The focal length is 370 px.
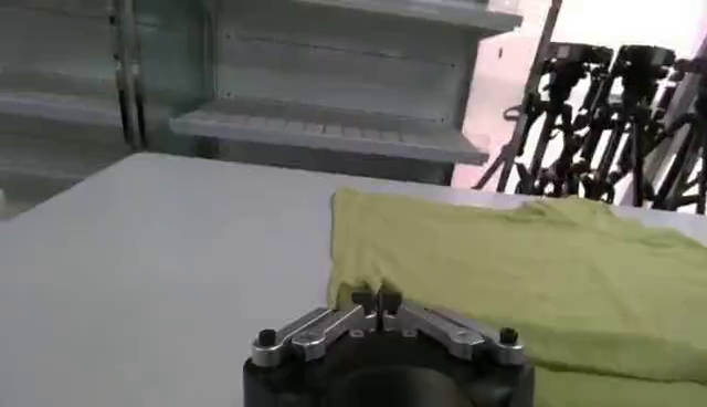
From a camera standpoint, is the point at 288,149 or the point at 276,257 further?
the point at 288,149

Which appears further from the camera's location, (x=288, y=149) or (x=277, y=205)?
(x=288, y=149)

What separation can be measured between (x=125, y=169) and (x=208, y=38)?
2.955 feet

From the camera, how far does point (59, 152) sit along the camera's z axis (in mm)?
1327

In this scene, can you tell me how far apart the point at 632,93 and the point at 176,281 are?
1455 millimetres

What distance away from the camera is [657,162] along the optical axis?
155.7 centimetres

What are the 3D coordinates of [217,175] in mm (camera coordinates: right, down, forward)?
(-195, -47, 516)

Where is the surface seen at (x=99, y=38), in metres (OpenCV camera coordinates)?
(-0.860, -0.574, 1.222)

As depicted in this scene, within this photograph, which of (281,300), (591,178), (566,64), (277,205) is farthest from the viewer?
(591,178)

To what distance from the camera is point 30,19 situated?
3.914 ft

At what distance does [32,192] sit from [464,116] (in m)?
1.546

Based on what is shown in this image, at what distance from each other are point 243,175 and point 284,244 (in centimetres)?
19.9

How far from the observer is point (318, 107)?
4.353ft

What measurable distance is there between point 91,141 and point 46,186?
0.224 m

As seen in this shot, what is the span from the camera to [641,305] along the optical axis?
348mm

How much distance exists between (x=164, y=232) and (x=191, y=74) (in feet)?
3.117

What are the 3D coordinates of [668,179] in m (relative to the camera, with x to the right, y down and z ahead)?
(1.135, -0.103, 1.305)

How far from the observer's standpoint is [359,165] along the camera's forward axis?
139.5 centimetres

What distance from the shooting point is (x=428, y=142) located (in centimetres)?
109.9

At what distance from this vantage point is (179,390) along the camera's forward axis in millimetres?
211

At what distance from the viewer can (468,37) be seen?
1.262m

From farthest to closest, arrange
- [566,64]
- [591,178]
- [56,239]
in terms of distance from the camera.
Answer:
1. [591,178]
2. [566,64]
3. [56,239]

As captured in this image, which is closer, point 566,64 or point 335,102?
point 566,64
